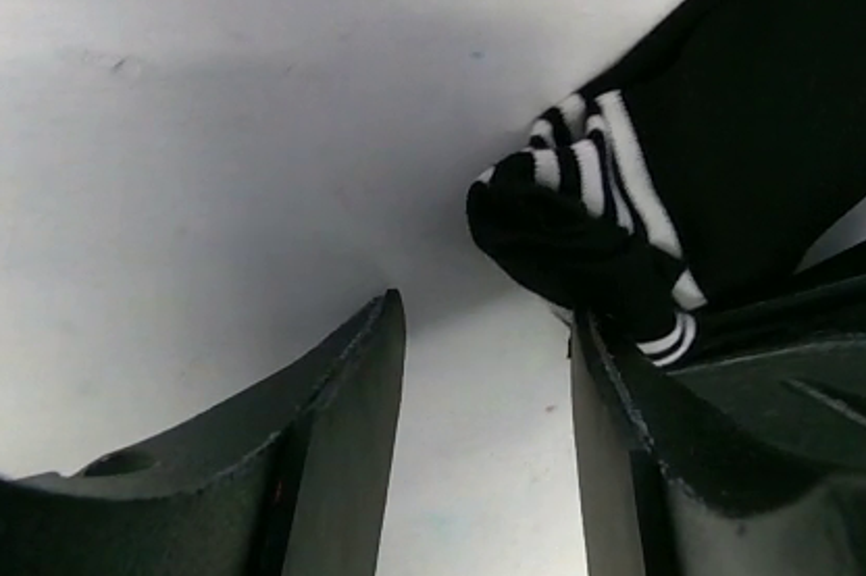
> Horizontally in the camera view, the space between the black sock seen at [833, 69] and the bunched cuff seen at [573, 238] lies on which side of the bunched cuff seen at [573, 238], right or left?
Right.
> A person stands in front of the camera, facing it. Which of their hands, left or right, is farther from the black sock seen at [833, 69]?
Right.
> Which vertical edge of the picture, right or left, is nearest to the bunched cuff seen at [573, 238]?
Right.
